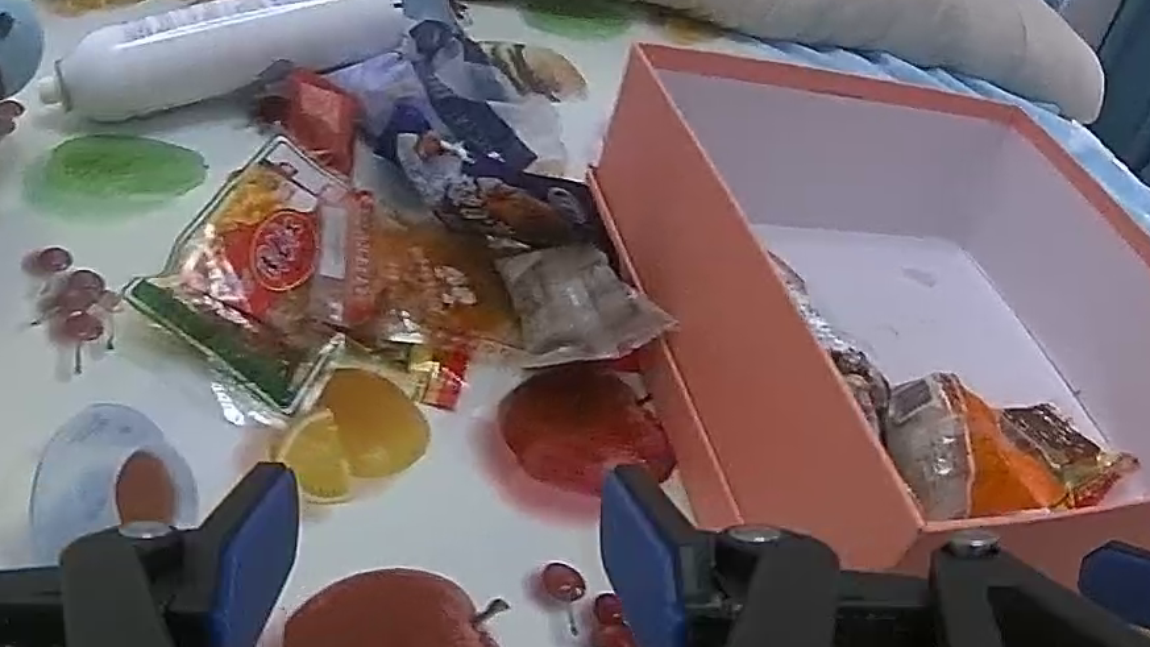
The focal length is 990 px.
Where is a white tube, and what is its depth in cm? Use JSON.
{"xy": [200, 50], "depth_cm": 56.7}
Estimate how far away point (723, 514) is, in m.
0.40
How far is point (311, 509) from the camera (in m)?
0.39
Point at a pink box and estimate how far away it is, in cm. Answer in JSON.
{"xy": [947, 235], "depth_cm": 65.8}
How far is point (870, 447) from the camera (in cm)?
30.7
